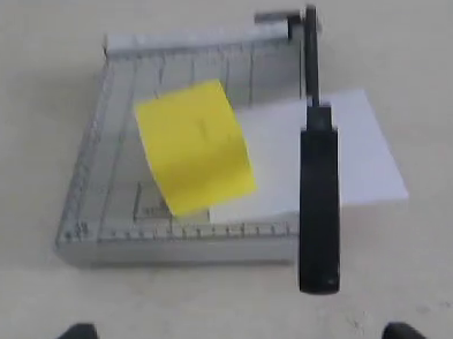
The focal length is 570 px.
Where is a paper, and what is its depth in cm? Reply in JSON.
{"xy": [194, 143], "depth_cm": 34.3}
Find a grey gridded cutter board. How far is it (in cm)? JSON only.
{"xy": [118, 220], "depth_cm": 39.3}
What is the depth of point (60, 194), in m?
0.463
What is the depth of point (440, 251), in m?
0.385
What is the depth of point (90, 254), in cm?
39.9
